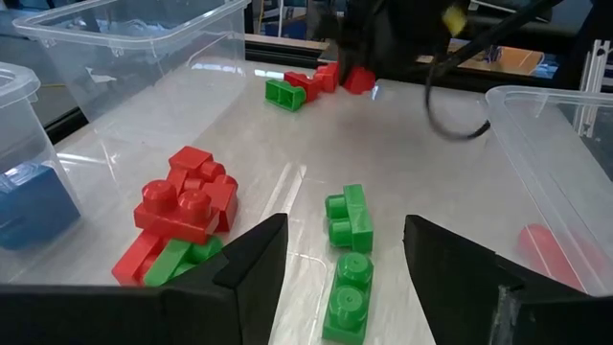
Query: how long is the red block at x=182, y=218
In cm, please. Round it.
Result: About 7 cm.
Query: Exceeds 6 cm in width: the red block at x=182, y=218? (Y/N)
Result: N.
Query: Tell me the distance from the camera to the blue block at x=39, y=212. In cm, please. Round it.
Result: About 28 cm.
